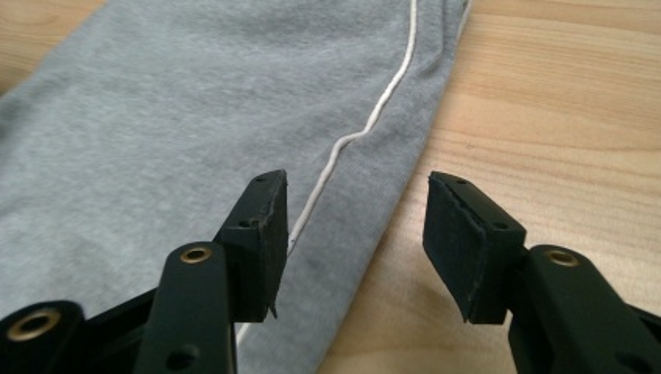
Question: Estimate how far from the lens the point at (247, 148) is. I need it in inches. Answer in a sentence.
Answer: The point at (247, 148) has a depth from the camera of 6.3 inches.

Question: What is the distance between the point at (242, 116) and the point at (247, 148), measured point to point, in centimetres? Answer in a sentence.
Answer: The distance separating the point at (242, 116) and the point at (247, 148) is roughly 2.1 centimetres.

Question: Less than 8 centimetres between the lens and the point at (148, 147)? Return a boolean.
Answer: False

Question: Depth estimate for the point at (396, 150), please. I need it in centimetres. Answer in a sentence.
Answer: The distance between the lens and the point at (396, 150) is 14.0 centimetres.

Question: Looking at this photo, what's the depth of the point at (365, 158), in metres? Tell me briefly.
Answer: The point at (365, 158) is at a depth of 0.139 metres.

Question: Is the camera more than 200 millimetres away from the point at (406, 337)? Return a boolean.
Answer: False

